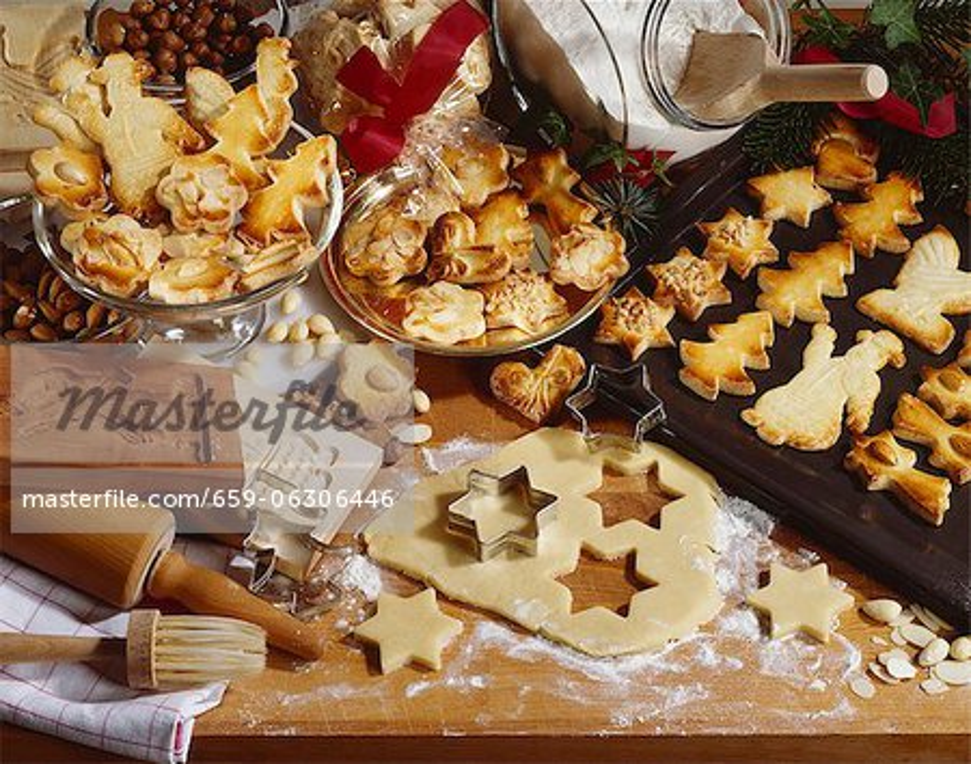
Query: For this image, determine the depth of the angel-shaped cookie at (827, 391).
Result: 1.5 metres
Query: Distance from the star cookie cutter at (495, 493) to the glass bowl at (208, 316)?
Result: 0.2 metres
Query: how far pixel (393, 478) from the angel-shaped cookie at (827, 391)
Result: 0.3 metres
Query: What's the length of the vector from pixel (885, 421) to the dough scrap at (564, 547)?
Result: 0.2 metres
